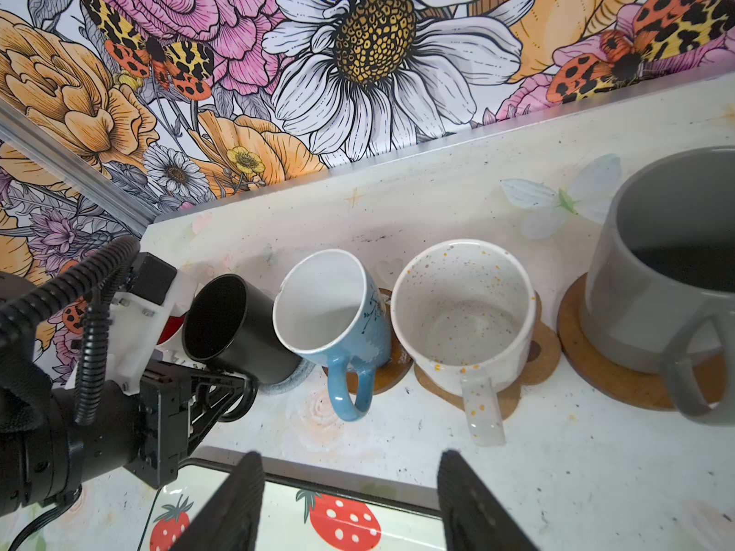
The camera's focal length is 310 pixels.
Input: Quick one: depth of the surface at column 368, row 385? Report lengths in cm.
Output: 25.5 cm or so.
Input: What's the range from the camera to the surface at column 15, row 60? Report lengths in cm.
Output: 44.5 cm.
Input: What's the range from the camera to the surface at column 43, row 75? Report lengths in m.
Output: It's about 0.458 m away.
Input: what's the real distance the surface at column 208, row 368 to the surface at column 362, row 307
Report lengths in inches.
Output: The distance is about 6.6 in.
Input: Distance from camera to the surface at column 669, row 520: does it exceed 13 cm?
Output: yes
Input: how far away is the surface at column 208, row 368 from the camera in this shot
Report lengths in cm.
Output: The surface at column 208, row 368 sits about 27.7 cm away.
